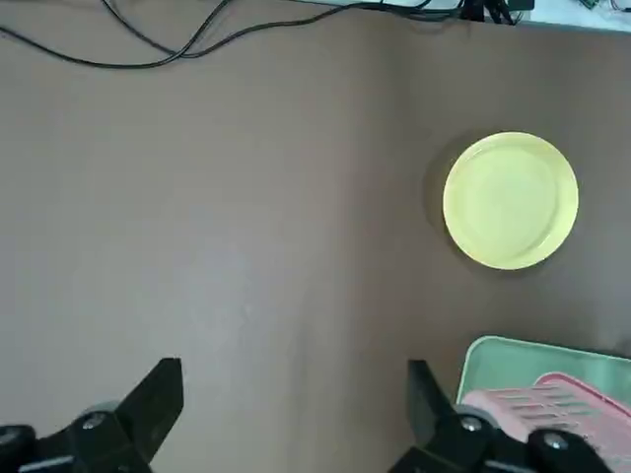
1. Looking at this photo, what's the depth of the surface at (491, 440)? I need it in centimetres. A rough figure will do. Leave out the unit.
9
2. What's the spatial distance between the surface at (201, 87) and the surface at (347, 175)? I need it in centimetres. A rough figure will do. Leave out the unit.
23
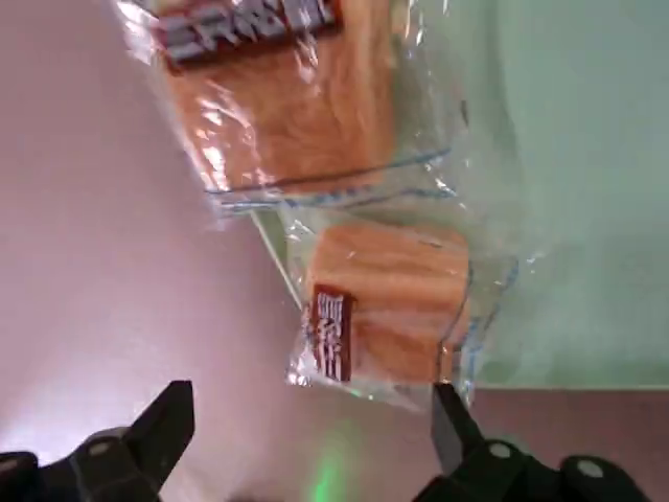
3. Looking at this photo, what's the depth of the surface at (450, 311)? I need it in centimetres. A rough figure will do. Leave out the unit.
18
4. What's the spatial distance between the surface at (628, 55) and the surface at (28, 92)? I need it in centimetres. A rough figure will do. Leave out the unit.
29
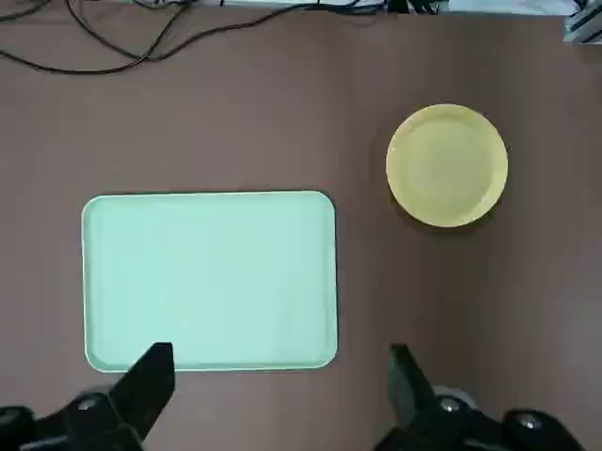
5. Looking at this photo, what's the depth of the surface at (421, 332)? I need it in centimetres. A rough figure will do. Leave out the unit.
56
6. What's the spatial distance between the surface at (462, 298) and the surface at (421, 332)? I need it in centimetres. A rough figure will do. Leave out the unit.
8
